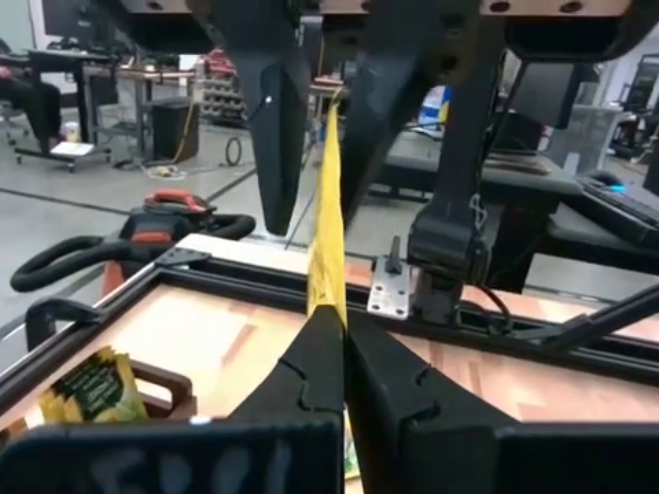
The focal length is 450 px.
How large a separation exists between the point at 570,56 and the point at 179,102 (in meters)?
4.367

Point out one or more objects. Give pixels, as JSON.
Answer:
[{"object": "sachet", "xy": [330, 254]}]

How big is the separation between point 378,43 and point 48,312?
0.468 m

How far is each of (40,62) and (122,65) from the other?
0.669 meters

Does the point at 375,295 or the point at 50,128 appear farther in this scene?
the point at 50,128

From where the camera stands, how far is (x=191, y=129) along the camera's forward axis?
416.4cm

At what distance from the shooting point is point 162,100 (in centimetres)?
403.2

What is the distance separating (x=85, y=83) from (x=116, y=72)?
281 millimetres

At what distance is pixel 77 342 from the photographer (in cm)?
43.7

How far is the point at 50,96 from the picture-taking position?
3775 millimetres

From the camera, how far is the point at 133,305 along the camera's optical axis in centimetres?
52.9

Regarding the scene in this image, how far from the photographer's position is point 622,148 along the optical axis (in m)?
4.111

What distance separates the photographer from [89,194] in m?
3.322

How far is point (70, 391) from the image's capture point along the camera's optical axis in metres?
0.285

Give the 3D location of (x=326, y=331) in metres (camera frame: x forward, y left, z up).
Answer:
(0.092, 0.001, -0.017)

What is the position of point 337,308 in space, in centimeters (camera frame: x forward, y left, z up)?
(10.5, -0.2, -1.4)

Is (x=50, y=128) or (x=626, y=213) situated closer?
(x=626, y=213)

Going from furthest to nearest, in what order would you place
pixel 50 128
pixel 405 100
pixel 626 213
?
pixel 50 128 > pixel 626 213 > pixel 405 100
